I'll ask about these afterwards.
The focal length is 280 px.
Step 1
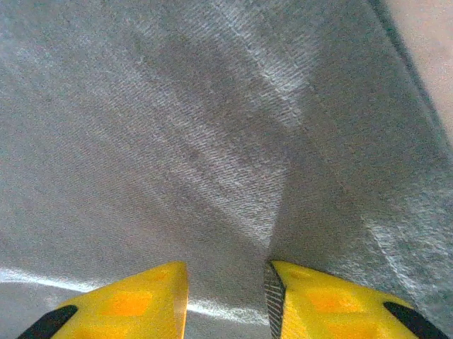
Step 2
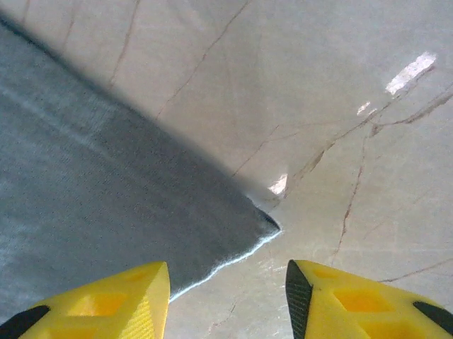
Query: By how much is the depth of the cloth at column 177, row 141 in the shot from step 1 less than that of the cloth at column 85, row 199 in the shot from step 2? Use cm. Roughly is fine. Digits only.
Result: 3
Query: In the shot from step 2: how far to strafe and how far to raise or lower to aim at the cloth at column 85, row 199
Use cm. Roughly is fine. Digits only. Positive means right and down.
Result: [-6, -1]
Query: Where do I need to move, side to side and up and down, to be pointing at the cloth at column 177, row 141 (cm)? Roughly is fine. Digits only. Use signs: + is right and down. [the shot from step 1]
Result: [-1, -4]
